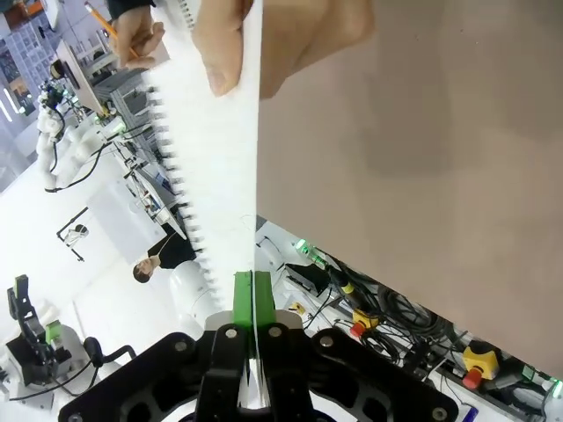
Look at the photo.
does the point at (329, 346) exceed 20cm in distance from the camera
No.
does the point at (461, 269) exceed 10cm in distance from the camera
Yes.
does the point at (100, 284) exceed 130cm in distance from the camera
Yes.
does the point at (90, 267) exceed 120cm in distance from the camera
Yes.
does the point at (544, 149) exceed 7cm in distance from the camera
Yes.
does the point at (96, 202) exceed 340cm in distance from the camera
No.
